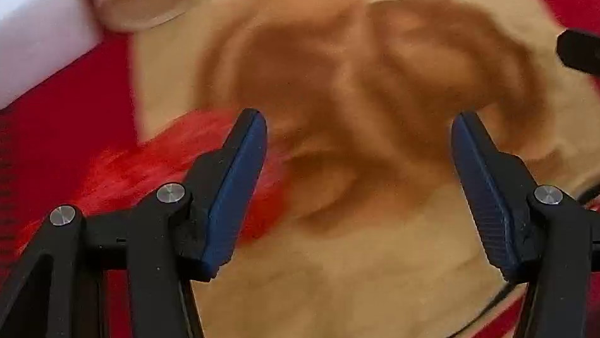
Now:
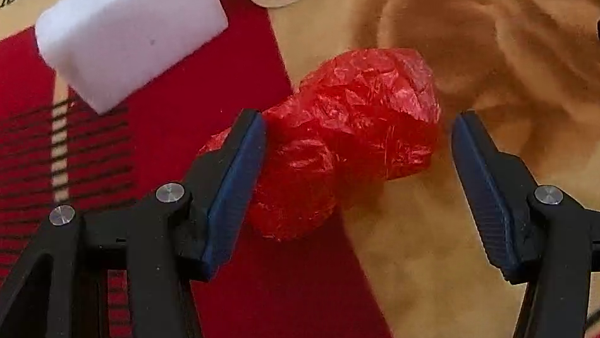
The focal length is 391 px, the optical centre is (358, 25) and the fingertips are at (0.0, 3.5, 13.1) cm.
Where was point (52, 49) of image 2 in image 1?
out of view
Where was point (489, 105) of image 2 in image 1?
[309, 152]
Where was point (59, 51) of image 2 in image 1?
out of view
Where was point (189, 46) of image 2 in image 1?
[61, 61]
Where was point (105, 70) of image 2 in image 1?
out of view
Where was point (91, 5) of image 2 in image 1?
out of view
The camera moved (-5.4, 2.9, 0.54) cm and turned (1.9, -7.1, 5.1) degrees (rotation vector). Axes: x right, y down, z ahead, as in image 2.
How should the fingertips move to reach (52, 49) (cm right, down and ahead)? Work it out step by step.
Same point in image 1: out of view, so can't triangulate
Depth by eye ≈ 12.8 cm
Right of the camera ≈ -13.0 cm
Down from the camera ≈ 1.0 cm
Offset = (right, down, depth) − fingertips = (-13.0, 1.0, 12.8) − (0.0, 3.5, 13.1) = (-13.0, -2.5, -0.3) cm
Between the fingers? no
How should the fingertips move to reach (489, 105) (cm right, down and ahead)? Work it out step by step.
Same point in image 1: (309, 152)
Lens distortion: small
Corrected for the turn = (309, 152) rotated by (-1.9, 7.1, -5.1) degrees = (369, 167)
Disparity in x = 369 − 489 = -120 px
Pixels from centre = 369 − 358 = 11 px
Depth = (focal length × move right − pixels from centre × move ahead) / disparity = (391 × (-5.4) − 11 × 0.54) / (-120) = (-2111.4 − 5.94) / (-120) = -2117.34 / (-120) = 17.6 cm
Right of the camera ≈ 6.3 cm
Down from the camera ≈ 3.8 cm
Offset = (right, down, depth) − fingertips = (6.3, 3.8, 17.6) − (0.0, 3.5, 13.1) = (6.3, 0.3, 4.5) cm
Between the fingers? no
